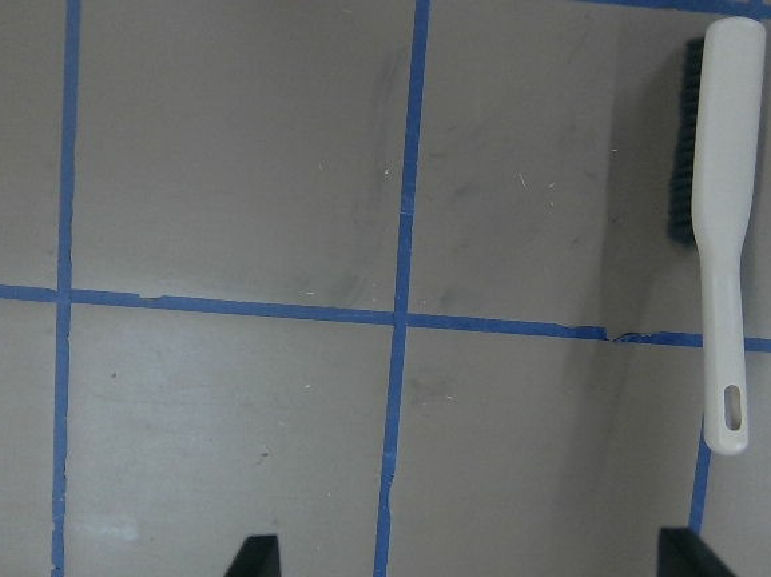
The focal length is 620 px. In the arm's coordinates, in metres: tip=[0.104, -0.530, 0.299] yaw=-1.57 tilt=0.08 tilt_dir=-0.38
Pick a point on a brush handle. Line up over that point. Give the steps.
Brush handle: pixel (734, 40)
Going straight down, the gripper lands at: (427, 387)
Gap right in the image ≈ 0.195 m
Gap up in the image ≈ 0.225 m
Image right, in the arm's axes = (cos(yaw), sin(yaw)) = (cos(-1.57), sin(-1.57)) = (0.001, -1.000)
Image up, in the arm's axes = (-sin(yaw), cos(yaw)) = (1.000, 0.001)
Move = gap right × image right + gap up × image up = 0.195 × (0.001, -1.000) + 0.225 × (1.000, 0.001) = (0.225, -0.195) m
Goal = tip + move = (0.104, -0.530) + (0.225, -0.195) = (0.329, -0.725) m
Length of the move = √(0.225² + (-0.195)²) = 0.298 m
Already lined up (within 0.02 m)? 0.298 ≥ 0.02, so no
